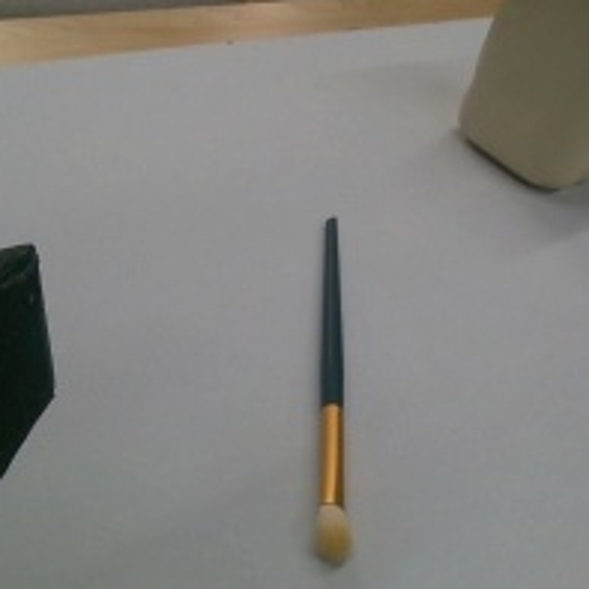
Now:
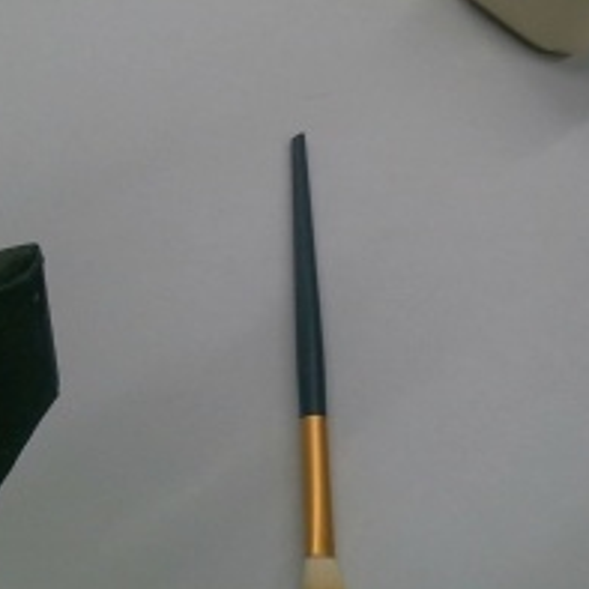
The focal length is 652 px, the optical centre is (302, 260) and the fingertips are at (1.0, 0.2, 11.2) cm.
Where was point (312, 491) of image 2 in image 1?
[329, 459]
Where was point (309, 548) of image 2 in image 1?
[323, 500]
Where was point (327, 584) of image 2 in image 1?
[336, 523]
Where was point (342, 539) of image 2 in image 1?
[351, 505]
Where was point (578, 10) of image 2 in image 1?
[560, 150]
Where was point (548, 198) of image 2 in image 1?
[537, 287]
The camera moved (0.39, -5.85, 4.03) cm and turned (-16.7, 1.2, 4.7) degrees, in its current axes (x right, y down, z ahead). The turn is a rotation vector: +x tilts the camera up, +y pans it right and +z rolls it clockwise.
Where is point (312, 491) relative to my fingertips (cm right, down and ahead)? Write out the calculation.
In image 1: (329, 459)
Lens distortion: small
Corrected for the turn = (329, 459) rotated by (16.7, -1.2, -4.7) degrees = (322, 261)
Shift in y = 261 − 491 = -230 px
Pixels from centre = 261 − 260 = 1 px
Depth = (focal length × move down − pixels from centre × move ahead) ÷ shift = (652 × (-5.85) − 1 × 4.03) ÷ (-230) = (-3814.2 − 4.03) ÷ (-230) = -3818.23 ÷ (-230) = 16.6 cm
Right of the camera = (x − centre x) × depth ÷ focal length = (312 − 302) × 16.6 ÷ 652 = 0.3 cm
Down from the camera = (y − centre y) × depth ÷ focal length = (491 − 260) × 16.6 ÷ 652 = 5.9 cm
Offset = (right, down, depth) − fingertips = (0.3, 5.9, 16.6) − (1.0, 0.2, 11.2) = (-0.7, 5.7, 5.4) cm
Between the fingers? no
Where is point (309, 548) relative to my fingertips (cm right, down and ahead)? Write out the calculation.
In image 1: (323, 500)
Lens distortion: small
Corrected for the turn = (323, 500) rotated by (16.7, -1.2, -4.7) degrees = (319, 298)
Shift in y = 298 − 548 = -250 px
Pixels from centre = 298 − 260 = 38 px
Depth = (focal length × move down − pixels from centre × move ahead) ÷ shift = (652 × (-5.85) − 38 × 4.03) ÷ (-250) = (-3814.2 − 153.14) ÷ (-250) = -3967.34 ÷ (-250) = 15.9 cm
Right of the camera = (x − centre x) × depth ÷ focal length = (309 − 302) × 15.9 ÷ 652 = 0.2 cm
Down from the camera = (y − centre y) × depth ÷ focal length = (548 − 260) × 15.9 ÷ 652 = 7.0 cm
Offset = (right, down, depth) − fingertips = (0.2, 7.0, 15.9) − (1.0, 0.2, 11.2) = (-0.8, 6.8, 4.7) cm
Between the fingers? no
